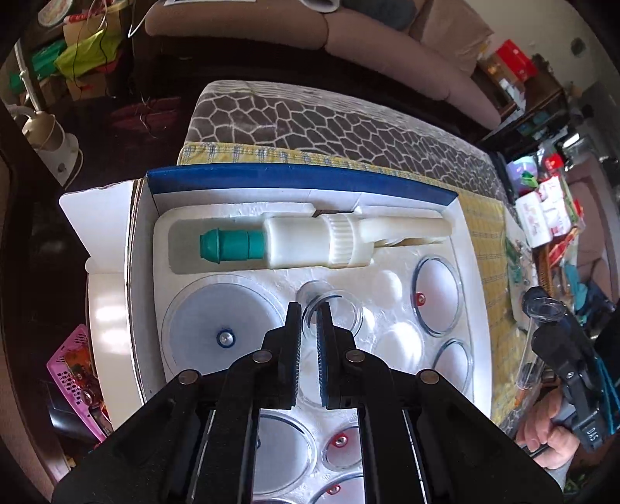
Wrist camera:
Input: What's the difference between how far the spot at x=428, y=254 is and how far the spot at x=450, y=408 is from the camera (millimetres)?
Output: 146 mm.
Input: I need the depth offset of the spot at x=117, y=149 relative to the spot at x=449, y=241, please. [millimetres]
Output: 340 mm.
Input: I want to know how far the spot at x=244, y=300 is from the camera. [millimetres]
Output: 131 mm.
